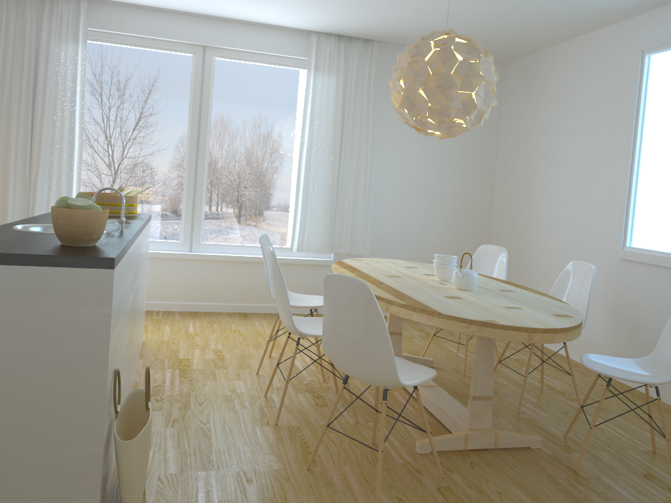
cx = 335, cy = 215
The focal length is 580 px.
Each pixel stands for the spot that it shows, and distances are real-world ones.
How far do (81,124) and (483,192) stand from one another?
155 inches

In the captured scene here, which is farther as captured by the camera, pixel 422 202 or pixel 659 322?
pixel 422 202

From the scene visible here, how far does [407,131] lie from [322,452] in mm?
3761

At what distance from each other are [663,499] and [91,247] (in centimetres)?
263

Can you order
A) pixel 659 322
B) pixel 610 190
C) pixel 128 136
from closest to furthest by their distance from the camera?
pixel 659 322, pixel 610 190, pixel 128 136

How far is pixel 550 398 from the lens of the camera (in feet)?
12.3

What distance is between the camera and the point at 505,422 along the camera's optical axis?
3.29m

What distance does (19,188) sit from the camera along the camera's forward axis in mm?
4901

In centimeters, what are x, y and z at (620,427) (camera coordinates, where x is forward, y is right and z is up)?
(335, 165, -123)

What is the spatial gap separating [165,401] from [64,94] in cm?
301

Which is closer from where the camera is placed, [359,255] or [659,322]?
[659,322]

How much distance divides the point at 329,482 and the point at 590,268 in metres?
2.18

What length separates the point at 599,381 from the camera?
4.21m

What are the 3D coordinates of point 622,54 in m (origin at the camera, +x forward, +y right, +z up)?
(4.44, 2.20, 1.23)

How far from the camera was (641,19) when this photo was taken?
427 centimetres

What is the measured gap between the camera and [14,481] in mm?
1927

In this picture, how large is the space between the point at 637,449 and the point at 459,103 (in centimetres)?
206

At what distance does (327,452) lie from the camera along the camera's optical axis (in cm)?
273

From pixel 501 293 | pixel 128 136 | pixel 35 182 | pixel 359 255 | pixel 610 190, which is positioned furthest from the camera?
pixel 359 255

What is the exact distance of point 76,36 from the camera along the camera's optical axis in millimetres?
4978

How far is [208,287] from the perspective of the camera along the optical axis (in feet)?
17.8

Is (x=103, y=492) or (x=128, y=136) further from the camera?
(x=128, y=136)

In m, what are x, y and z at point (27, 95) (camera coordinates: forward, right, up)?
(4.88, -2.59, 1.00)
